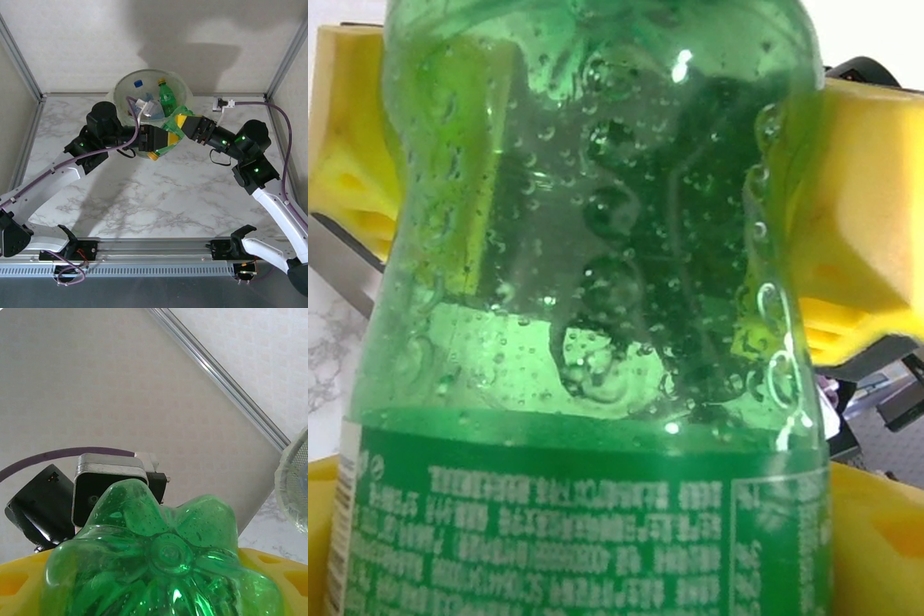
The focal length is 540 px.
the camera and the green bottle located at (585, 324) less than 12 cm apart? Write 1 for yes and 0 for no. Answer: 1
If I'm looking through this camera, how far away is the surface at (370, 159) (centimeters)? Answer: 7.2 cm
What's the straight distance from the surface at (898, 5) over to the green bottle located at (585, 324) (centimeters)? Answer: 64.9 cm
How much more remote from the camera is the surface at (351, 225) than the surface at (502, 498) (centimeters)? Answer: 4.9 cm
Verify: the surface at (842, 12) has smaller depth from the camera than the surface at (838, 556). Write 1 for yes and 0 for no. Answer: 0
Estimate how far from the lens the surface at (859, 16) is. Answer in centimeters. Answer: 55.5 cm
